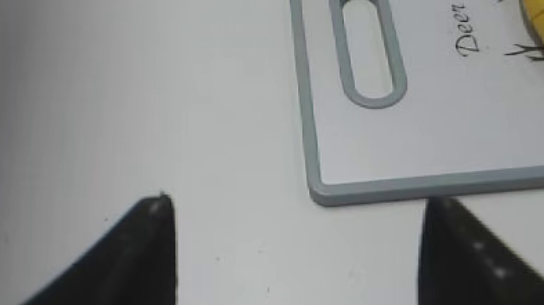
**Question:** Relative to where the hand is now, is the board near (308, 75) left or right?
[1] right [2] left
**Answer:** [1] right

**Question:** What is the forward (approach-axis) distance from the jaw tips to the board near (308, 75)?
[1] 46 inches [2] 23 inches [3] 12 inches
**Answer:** [3] 12 inches

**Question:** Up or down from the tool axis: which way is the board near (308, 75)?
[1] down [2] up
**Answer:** [1] down

